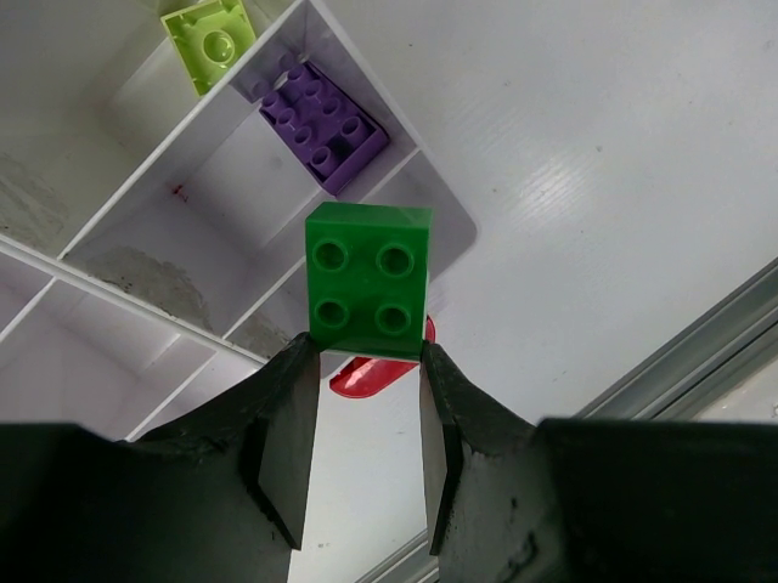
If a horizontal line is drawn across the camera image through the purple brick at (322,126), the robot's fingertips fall below it.
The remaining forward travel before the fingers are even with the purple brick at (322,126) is 9.3cm.
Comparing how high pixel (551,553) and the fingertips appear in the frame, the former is lower.
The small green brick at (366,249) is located 4.1cm from the end effector's fingertips.
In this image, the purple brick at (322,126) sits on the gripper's left.
